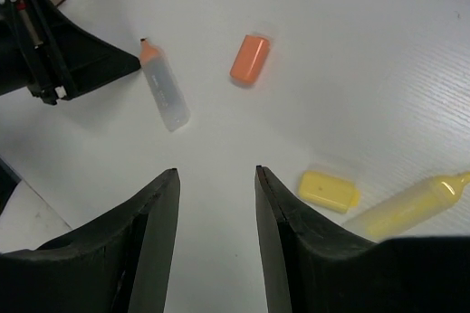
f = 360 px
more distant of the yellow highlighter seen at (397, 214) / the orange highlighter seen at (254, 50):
the orange highlighter
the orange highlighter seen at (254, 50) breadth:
0.9 in
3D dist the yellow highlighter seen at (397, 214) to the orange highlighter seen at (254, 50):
6.7 in
